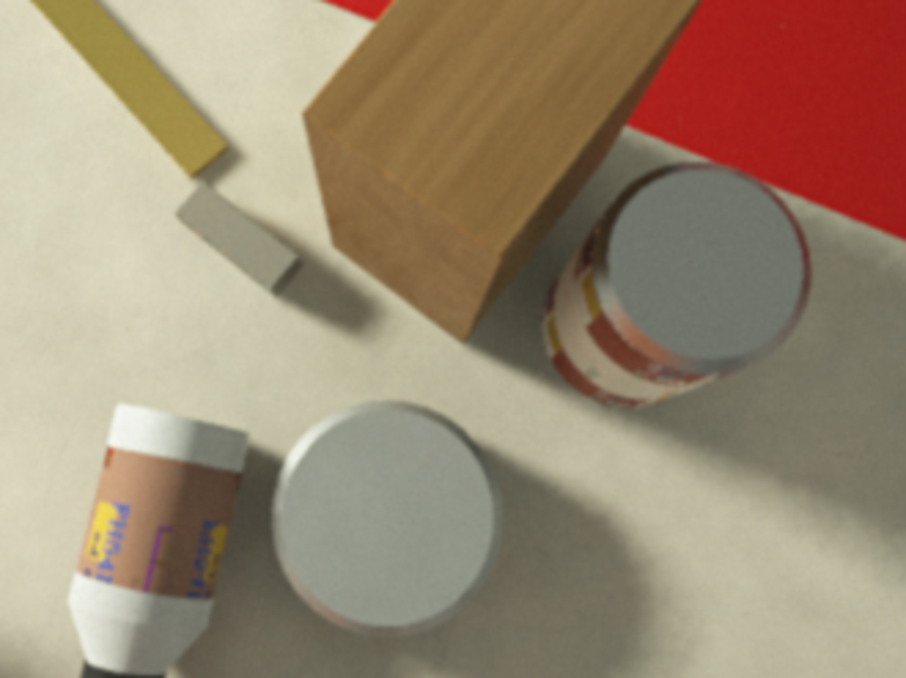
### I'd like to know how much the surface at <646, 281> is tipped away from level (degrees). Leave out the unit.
0

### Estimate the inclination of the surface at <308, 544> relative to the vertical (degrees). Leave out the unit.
90

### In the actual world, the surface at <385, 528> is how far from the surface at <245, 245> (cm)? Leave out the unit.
12.3

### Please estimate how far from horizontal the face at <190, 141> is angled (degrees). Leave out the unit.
0

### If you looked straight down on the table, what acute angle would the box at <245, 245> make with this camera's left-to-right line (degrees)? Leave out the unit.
38

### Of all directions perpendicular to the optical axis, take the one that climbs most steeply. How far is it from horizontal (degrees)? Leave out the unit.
9

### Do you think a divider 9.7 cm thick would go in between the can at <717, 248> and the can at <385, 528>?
no

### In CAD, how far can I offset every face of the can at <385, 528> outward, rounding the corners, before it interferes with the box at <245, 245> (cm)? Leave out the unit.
5.5

